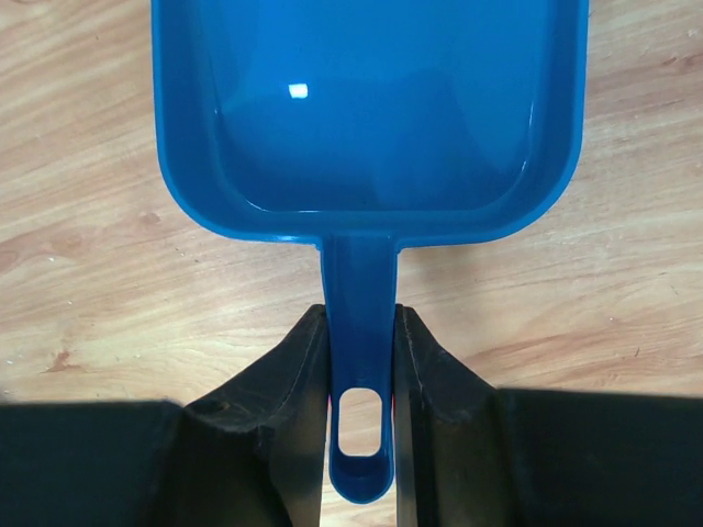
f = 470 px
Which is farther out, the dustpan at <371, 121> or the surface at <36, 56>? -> surface at <36, 56>
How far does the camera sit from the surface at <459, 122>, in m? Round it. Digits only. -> 0.14
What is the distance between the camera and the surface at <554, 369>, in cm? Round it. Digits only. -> 19
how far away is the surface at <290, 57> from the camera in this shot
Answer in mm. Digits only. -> 138
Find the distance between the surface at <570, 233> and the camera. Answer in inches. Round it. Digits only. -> 7
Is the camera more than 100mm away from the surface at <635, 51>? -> yes
